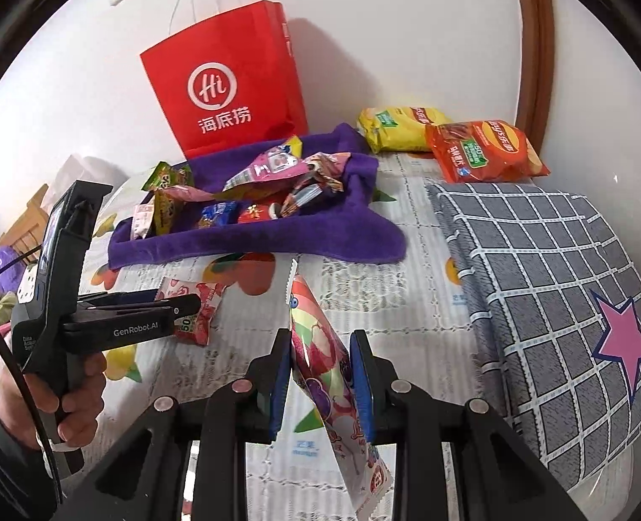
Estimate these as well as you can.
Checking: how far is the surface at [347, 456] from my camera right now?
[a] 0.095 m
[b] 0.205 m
a
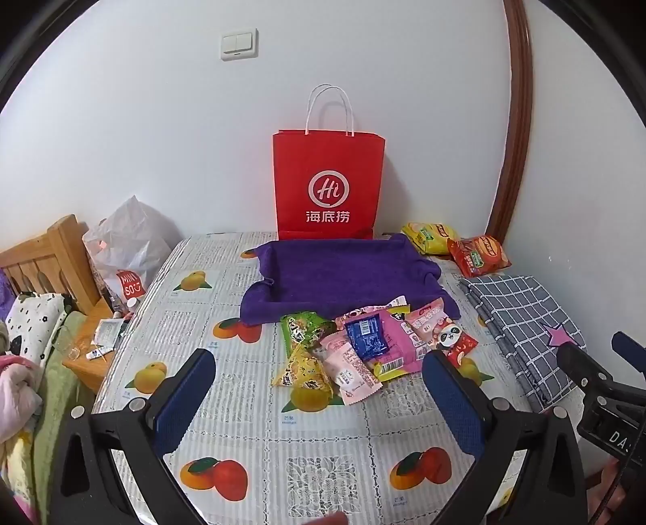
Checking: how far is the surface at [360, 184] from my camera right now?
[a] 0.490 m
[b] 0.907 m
a
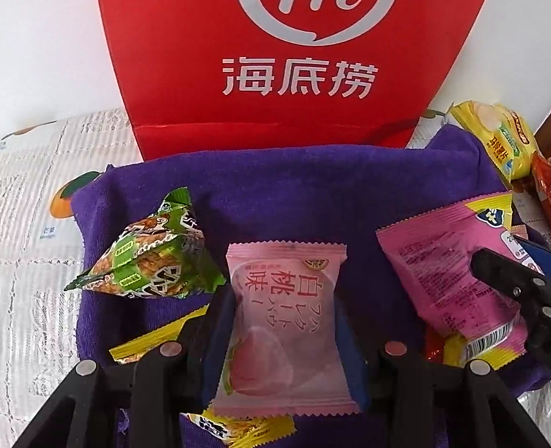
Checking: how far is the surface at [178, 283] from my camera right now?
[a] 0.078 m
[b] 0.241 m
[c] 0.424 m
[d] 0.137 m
d
